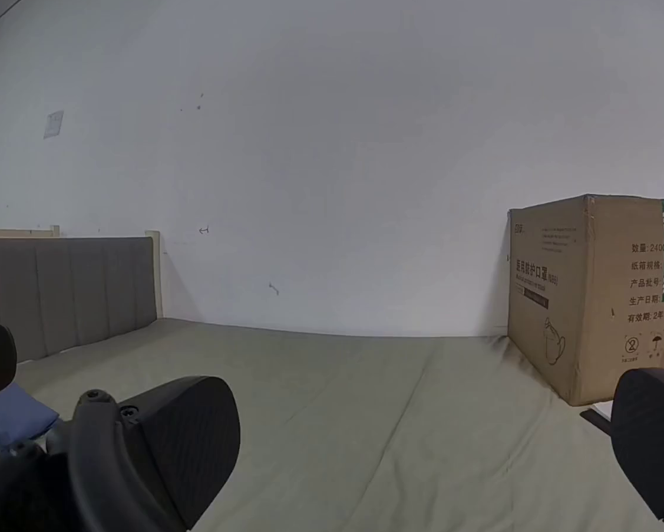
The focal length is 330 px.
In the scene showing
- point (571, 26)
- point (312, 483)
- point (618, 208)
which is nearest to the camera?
point (312, 483)

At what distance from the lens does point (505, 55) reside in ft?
3.56

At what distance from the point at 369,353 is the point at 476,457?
60.9 cm

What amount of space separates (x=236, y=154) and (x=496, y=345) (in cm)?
127.6

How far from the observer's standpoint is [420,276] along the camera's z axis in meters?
1.25

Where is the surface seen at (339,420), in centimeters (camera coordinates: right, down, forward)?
(0.1, 33.0, 68.5)

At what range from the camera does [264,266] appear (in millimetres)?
1378

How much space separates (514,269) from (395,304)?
476mm

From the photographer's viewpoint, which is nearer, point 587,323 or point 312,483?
point 312,483

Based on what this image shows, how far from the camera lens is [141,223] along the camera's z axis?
1.50 meters

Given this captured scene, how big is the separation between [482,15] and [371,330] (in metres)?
1.45

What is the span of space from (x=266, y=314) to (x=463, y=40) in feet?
4.68

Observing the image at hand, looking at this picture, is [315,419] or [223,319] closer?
[315,419]

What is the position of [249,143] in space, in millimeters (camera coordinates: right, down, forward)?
(-368, -500, 1347)

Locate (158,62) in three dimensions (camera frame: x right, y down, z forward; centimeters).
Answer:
(-98.6, -98.5, 142.9)

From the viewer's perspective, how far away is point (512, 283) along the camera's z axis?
3.734 ft

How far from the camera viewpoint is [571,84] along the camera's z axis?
103.0 centimetres

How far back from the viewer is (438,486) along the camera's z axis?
0.45 meters

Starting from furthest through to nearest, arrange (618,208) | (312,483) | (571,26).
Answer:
(571,26), (618,208), (312,483)

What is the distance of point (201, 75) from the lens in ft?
4.52

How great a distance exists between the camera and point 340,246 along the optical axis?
1304 mm

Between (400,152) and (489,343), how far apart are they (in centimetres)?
80.0
